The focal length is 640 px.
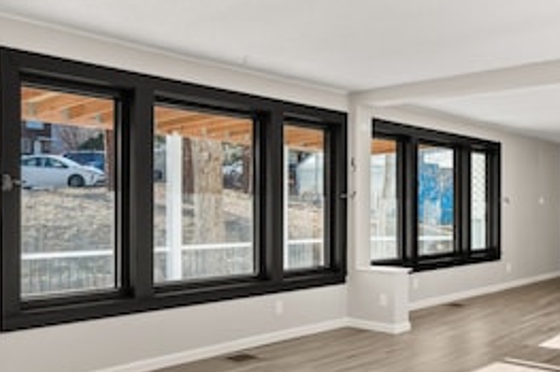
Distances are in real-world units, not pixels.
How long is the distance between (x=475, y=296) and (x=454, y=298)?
0.51 m

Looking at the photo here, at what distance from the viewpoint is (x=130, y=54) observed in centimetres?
486

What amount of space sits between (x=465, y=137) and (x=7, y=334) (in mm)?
6691

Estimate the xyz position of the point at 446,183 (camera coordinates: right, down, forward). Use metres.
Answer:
(2.31, -0.01, 9.01)

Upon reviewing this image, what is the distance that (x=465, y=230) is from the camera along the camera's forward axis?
9133 millimetres

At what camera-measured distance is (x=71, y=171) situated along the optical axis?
15.6 feet

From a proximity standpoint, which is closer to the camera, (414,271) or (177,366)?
(177,366)

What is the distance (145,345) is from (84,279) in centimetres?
69

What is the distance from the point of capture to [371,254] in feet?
24.7

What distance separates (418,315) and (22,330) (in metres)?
4.79

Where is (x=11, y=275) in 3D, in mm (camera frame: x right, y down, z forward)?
(-1739, 584, 4076)

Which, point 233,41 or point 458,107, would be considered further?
point 458,107

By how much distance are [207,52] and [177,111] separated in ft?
2.31

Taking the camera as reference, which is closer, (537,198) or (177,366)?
(177,366)

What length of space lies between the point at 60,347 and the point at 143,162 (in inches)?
58.9

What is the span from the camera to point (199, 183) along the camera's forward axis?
5.87 metres

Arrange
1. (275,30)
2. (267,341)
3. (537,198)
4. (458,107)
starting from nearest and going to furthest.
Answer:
(275,30)
(267,341)
(458,107)
(537,198)

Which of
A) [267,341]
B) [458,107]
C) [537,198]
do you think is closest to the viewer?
[267,341]

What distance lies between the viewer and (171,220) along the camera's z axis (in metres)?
5.59

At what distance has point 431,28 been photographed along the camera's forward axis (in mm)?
4449

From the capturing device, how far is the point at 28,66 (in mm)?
4255

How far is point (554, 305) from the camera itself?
818cm

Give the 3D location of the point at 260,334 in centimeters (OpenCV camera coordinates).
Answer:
(-18, 138, 581)
